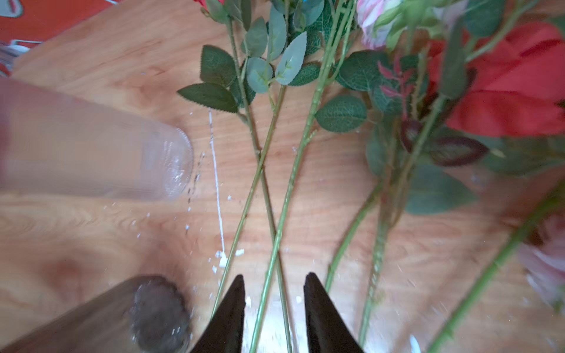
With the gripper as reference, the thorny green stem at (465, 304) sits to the right.
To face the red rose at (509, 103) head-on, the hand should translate twelve centimetres right and seven centimetres up.
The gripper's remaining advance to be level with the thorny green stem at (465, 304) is two centimetres.
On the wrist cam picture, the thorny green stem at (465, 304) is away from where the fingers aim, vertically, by five centimetres down.
